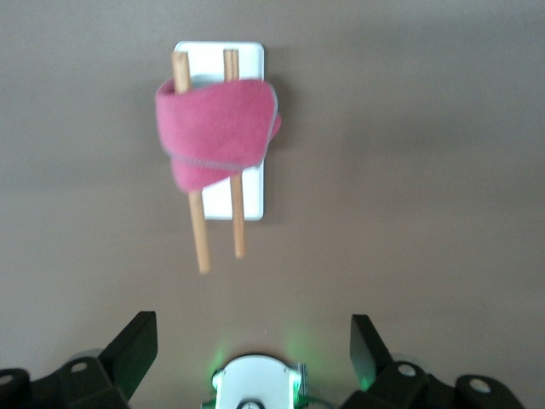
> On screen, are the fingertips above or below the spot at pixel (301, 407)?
above
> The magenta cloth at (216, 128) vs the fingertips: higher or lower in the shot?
higher
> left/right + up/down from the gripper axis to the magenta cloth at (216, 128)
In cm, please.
left 4.5cm / up 12.4cm
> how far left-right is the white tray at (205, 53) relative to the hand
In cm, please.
left 7.3cm
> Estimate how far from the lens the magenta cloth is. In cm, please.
around 31.1cm
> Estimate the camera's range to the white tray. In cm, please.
around 39.2cm
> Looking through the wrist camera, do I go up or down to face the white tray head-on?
up
